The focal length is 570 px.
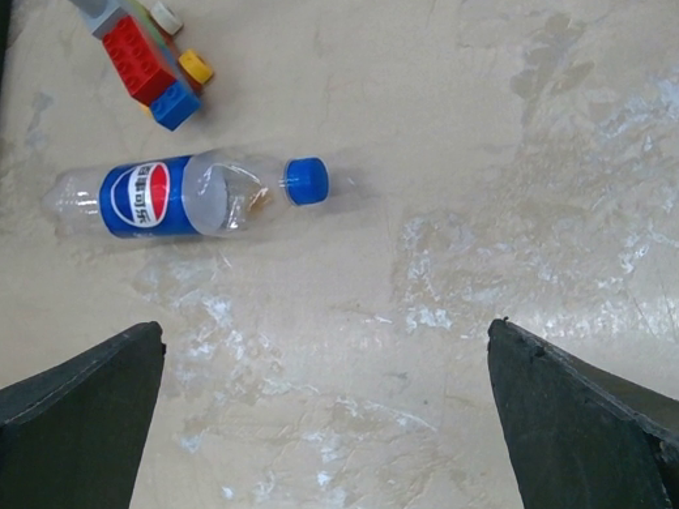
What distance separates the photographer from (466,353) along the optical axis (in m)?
0.348

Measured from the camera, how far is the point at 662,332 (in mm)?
309

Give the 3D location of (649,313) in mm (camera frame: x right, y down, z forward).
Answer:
(170, 33, 313)

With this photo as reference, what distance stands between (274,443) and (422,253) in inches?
6.48

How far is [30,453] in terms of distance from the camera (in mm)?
79

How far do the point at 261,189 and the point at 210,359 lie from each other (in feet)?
0.450

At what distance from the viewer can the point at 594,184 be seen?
1.101 ft

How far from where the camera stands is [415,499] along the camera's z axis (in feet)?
1.131

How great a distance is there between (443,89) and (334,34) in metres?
0.100

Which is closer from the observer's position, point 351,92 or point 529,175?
point 529,175

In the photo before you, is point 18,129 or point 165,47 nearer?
point 165,47

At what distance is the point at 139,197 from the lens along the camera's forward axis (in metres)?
0.399

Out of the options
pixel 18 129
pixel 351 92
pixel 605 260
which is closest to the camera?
pixel 605 260

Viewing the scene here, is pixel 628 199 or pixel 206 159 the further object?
pixel 206 159

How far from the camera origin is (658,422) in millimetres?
83

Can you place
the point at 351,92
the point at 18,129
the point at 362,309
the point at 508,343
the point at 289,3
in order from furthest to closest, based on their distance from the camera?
the point at 18,129
the point at 289,3
the point at 351,92
the point at 362,309
the point at 508,343

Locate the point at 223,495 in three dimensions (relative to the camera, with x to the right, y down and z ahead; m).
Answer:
(-0.082, 0.171, 0.397)

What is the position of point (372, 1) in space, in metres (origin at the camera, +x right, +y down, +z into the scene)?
(0.024, -0.185, 0.418)

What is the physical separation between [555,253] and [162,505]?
33.1cm

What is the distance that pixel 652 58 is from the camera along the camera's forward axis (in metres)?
0.335

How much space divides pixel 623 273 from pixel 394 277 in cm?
13.5

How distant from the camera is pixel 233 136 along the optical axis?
0.449 meters

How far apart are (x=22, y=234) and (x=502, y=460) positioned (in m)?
0.465
